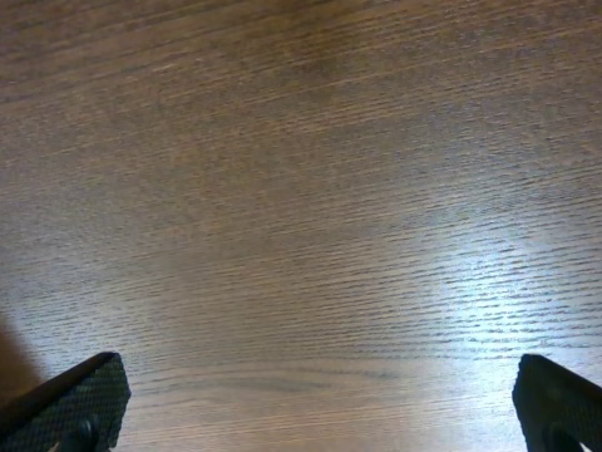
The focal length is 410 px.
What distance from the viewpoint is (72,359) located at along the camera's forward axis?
0.215 meters

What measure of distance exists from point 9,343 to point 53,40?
15.6 centimetres

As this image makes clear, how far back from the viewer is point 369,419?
22.3 centimetres

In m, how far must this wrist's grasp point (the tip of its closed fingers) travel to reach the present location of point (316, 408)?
0.142

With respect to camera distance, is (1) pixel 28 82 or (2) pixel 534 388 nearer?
(2) pixel 534 388

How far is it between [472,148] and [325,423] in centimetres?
16.6

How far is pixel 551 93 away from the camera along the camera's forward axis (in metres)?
0.141

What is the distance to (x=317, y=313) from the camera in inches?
7.54

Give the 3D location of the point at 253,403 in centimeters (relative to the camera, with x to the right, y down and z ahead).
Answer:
(-2.5, 9.7, 22.2)

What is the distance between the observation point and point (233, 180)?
16.4 cm

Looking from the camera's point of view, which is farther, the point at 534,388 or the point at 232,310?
the point at 232,310

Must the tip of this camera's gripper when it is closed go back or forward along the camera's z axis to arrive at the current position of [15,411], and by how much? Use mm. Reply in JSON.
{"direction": "back", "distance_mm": 28}

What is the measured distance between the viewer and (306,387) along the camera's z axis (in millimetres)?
214

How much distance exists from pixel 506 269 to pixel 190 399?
0.176 m

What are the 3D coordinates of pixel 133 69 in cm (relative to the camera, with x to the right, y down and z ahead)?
(-6.0, -5.6, 14.7)

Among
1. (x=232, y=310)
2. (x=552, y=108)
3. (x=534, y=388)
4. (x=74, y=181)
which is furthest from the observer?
(x=232, y=310)

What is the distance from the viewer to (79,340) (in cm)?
20.9

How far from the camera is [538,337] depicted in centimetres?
19.0

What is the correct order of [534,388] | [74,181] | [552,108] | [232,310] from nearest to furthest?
[534,388]
[552,108]
[74,181]
[232,310]

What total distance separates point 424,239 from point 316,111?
0.070 meters

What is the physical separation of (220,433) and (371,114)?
196 mm

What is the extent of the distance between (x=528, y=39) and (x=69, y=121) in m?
0.169

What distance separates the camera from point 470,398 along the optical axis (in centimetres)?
21.1

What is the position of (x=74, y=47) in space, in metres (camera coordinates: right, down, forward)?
(-0.080, -0.063, 0.145)

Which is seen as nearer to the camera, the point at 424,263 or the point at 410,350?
the point at 424,263

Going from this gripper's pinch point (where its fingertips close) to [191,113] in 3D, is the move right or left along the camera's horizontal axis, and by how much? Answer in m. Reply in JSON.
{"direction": "left", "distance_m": 0.044}

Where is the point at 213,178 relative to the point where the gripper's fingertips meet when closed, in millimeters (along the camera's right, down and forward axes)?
(-38, -53, 69)
